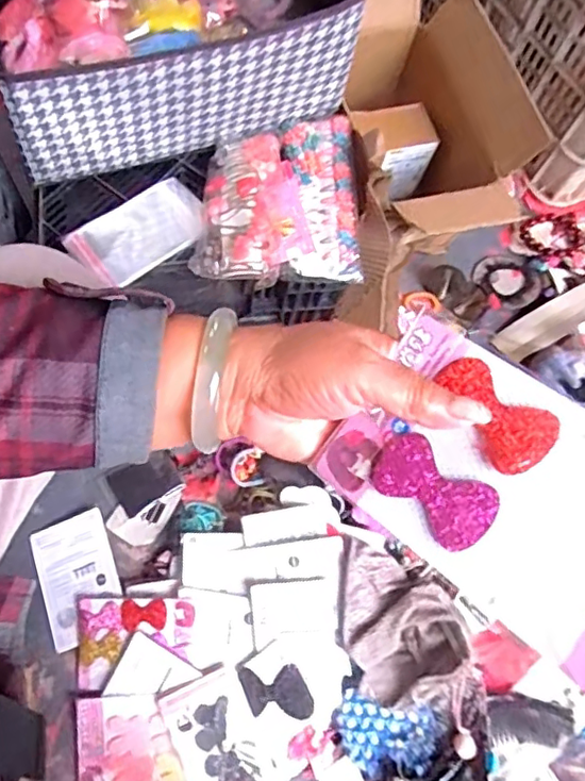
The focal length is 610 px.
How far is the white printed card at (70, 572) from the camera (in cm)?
73.7
